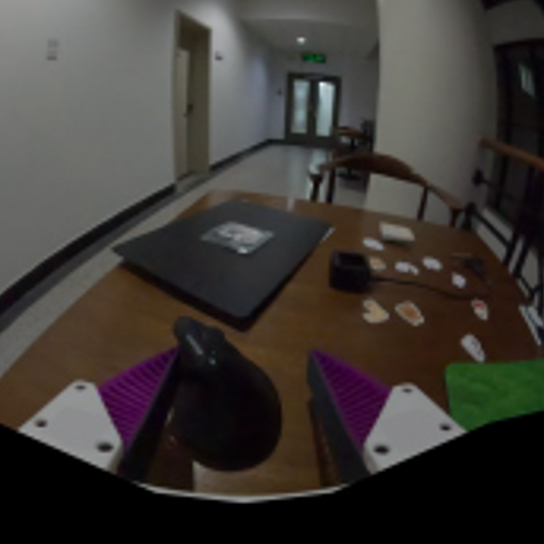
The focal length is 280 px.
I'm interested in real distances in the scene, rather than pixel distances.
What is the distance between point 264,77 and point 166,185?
4.06 m

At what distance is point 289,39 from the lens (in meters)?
4.14

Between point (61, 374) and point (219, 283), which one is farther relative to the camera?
point (219, 283)

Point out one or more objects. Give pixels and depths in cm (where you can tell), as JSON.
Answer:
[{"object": "black computer mouse", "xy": [219, 412]}, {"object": "wooden table", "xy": [80, 327], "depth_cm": 23.8}]

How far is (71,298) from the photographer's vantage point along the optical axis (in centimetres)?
126.5

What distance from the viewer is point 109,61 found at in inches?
49.90

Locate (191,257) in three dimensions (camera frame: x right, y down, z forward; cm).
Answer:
(-10.6, -1.8, 35.4)

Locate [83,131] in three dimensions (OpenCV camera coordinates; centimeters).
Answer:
(-124.0, -93.0, 134.8)

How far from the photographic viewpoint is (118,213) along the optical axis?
1983 mm

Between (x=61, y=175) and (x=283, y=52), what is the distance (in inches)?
238.55

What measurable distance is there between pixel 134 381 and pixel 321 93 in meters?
6.82

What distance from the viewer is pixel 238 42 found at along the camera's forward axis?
3.23 meters

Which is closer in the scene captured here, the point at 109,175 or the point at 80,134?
the point at 80,134

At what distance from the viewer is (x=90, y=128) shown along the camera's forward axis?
1394 mm

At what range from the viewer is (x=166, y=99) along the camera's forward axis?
2135 mm

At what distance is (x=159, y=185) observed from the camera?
97.86 inches

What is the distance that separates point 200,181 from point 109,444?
11.597 feet
